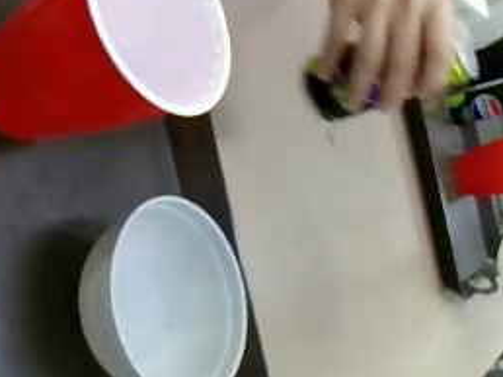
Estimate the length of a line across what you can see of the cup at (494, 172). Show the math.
True size ≈ 7.8 cm
Endpoints: (493, 143), (496, 193)
Size in the image = sqrt((496 - 493)^2 + (193 - 143)^2) = 50 px
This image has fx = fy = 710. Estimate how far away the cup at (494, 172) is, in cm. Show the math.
Distance = focal length * true size / size in the image = 710 * 7.8 / 50 = 110.8 cm
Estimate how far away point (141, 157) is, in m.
0.441
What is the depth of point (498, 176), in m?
1.042
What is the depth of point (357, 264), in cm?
69.9
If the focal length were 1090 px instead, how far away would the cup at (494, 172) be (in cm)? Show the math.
Distance = focal length * true size / size in the image = 1090 * 7.8 / 50 = 170.0 cm
